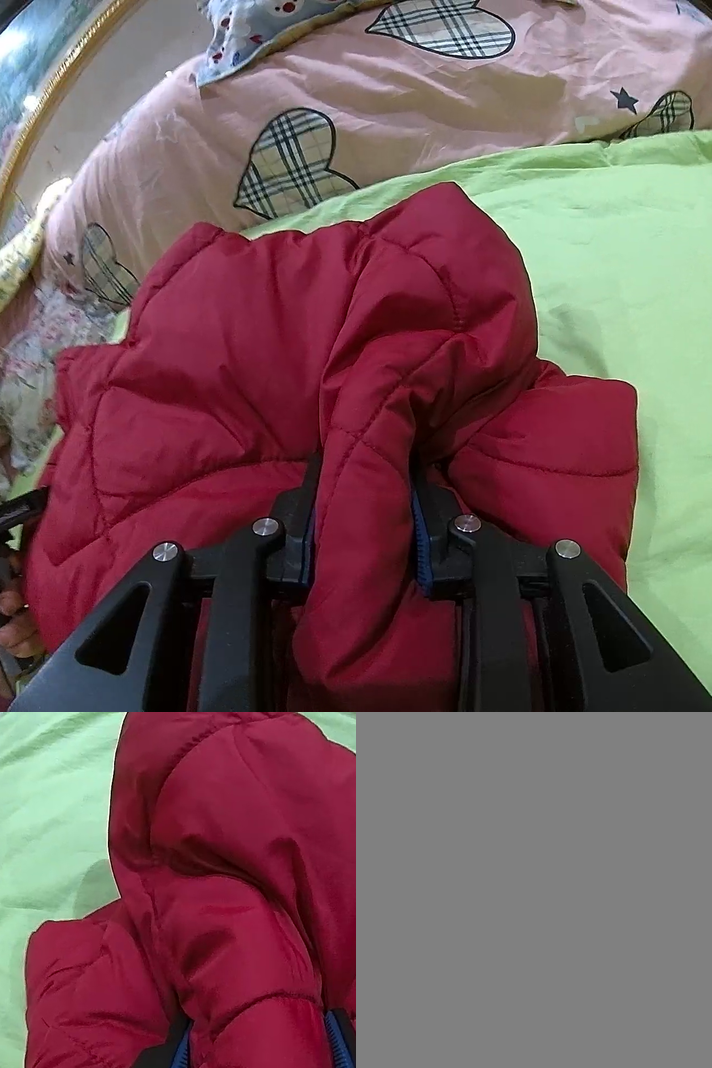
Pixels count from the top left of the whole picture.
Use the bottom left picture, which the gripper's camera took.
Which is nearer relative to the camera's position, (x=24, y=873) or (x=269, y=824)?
(x=269, y=824)

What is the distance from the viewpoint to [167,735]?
0.124 meters

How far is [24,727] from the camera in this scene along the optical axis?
0.355 metres

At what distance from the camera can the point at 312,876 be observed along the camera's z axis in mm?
105

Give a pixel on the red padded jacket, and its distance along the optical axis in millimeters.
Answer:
[317,883], 105 millimeters

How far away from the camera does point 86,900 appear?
0.228 m

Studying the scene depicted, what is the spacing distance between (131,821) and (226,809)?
0.133 ft

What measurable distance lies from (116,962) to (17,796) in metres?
0.240

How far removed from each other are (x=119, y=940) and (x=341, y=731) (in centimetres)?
38.8

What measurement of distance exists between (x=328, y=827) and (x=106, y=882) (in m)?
0.165

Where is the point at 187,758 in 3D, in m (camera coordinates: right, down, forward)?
(0.002, -0.046, 0.118)

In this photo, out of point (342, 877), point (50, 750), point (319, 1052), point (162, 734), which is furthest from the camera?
point (50, 750)

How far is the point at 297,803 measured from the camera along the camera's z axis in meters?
0.111

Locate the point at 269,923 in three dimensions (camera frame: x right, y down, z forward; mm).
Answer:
(27, 10, 101)

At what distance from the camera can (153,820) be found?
0.125 m

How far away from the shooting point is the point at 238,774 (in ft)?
0.370

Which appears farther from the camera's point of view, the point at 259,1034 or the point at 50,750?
the point at 50,750

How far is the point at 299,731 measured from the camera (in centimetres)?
12.2
